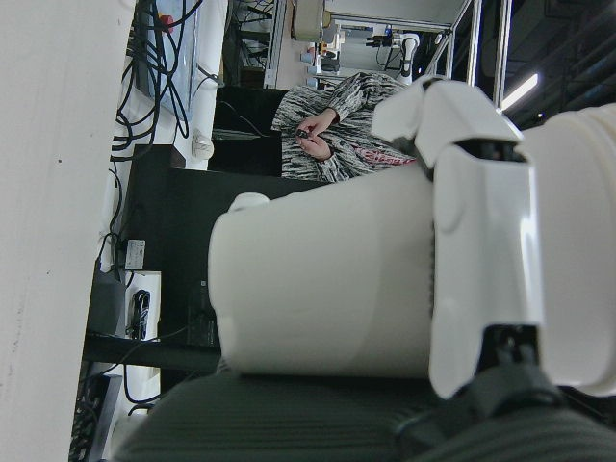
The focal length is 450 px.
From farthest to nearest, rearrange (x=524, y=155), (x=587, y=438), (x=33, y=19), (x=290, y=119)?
(x=290, y=119), (x=33, y=19), (x=524, y=155), (x=587, y=438)

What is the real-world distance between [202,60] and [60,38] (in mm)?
685

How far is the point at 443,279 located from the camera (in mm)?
87

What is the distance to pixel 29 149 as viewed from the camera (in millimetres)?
406

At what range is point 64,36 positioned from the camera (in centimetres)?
43.9

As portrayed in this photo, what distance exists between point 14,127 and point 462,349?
430 millimetres

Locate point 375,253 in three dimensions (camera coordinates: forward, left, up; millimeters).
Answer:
(104, -15, -5)

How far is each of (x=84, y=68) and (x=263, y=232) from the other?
1.521ft

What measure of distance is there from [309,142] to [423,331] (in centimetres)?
143.5

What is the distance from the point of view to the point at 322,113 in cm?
152.2

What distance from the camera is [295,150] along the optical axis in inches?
61.79

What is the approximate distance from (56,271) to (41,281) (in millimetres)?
25

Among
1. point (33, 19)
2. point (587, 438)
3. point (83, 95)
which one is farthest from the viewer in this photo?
point (83, 95)

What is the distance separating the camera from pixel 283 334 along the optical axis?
110 millimetres

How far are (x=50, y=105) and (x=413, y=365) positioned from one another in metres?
0.451

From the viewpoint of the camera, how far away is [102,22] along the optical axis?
0.501 meters

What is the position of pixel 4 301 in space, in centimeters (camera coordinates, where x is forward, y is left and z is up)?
(39.5, 27.2, -6.0)

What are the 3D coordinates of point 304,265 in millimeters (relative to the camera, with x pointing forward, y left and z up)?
(108, 1, -7)

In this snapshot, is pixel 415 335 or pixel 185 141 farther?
pixel 185 141

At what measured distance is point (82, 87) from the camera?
1.564 feet

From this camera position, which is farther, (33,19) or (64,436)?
(64,436)

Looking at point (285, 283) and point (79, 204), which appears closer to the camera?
point (285, 283)

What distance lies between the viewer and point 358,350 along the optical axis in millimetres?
107
